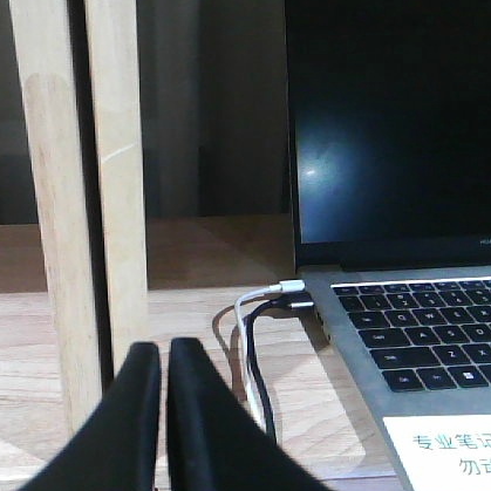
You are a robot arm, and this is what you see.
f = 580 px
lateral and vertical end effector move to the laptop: right by 20 centimeters / up by 2 centimeters
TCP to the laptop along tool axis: 35 centimeters
